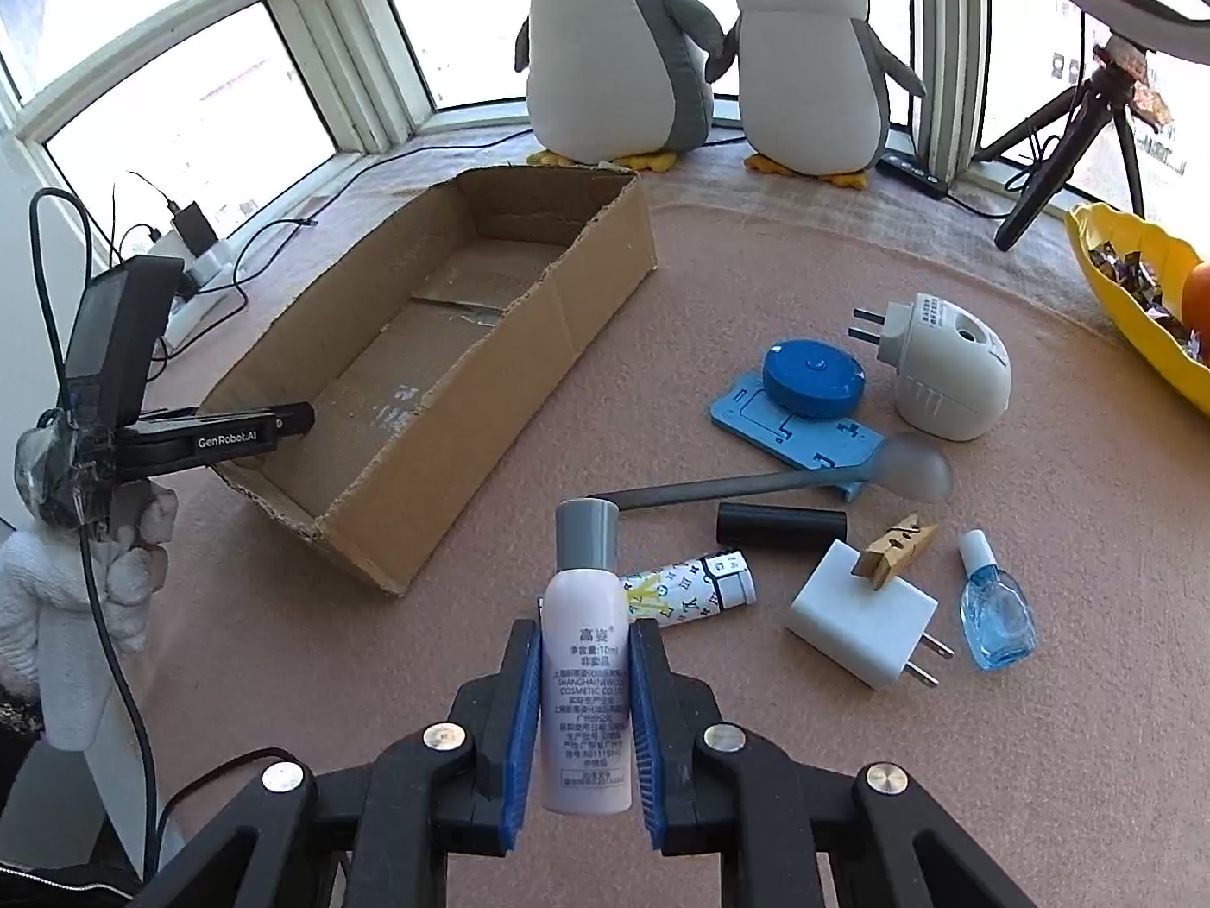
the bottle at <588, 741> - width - 1.7cm
